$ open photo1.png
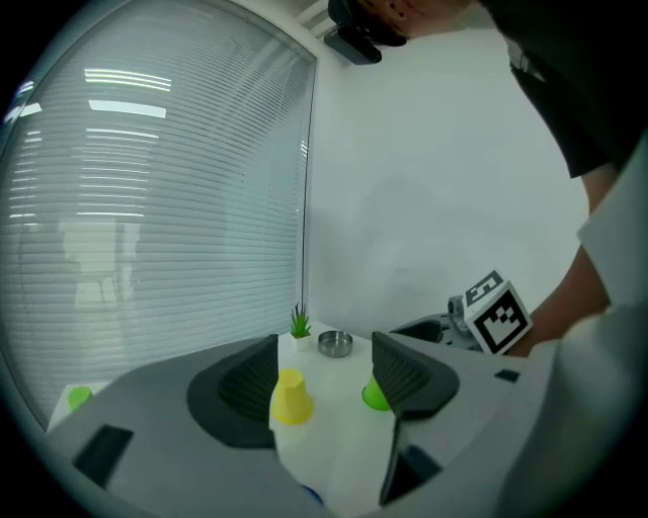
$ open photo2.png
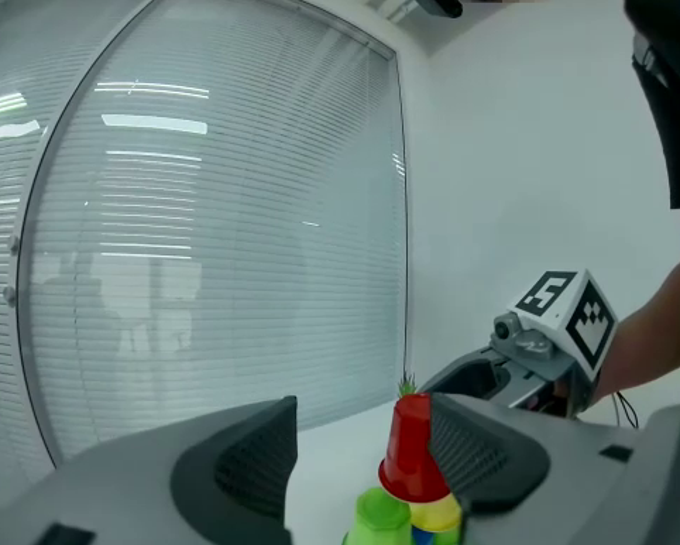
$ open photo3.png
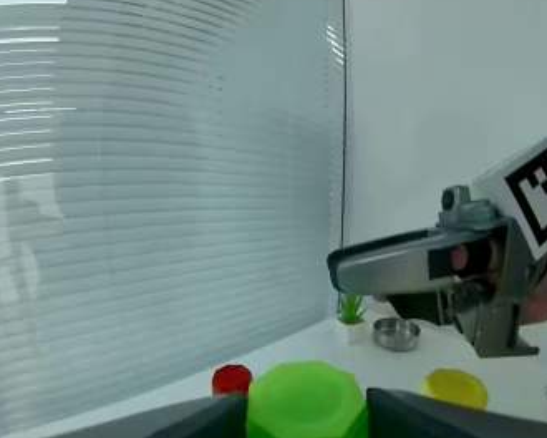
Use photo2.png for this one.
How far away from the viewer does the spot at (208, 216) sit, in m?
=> The camera sees the spot at (208, 216) at a depth of 0.454 m.
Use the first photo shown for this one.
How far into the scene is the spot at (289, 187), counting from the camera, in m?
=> The distance between the lens and the spot at (289, 187) is 0.578 m.
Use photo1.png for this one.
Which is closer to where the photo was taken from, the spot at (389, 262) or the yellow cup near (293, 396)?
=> Weighing the spot at (389, 262) against the yellow cup near (293, 396) for camera distance, the nearer is the yellow cup near (293, 396).
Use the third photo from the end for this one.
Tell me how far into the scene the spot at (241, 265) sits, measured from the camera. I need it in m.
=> Judging by eye, the spot at (241, 265) is 0.452 m from the camera.
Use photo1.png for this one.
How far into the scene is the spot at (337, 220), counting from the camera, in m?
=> Judging by eye, the spot at (337, 220) is 0.572 m from the camera.
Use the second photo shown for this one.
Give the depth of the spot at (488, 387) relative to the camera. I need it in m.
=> The camera sees the spot at (488, 387) at a depth of 0.170 m.
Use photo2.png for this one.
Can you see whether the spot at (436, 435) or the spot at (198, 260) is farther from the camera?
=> Between the spot at (436, 435) and the spot at (198, 260), the one lying at greater depth is the spot at (198, 260).
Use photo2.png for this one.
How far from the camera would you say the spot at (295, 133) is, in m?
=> From where the picture was taken, the spot at (295, 133) is about 0.575 m away.
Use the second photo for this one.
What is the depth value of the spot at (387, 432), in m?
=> Measured from the camera, the spot at (387, 432) is 0.416 m away.
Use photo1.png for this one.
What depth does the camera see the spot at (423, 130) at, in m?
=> The z-distance from the camera to the spot at (423, 130) is 0.401 m.
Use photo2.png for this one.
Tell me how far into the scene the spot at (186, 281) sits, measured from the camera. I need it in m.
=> The spot at (186, 281) has a depth from the camera of 0.422 m.
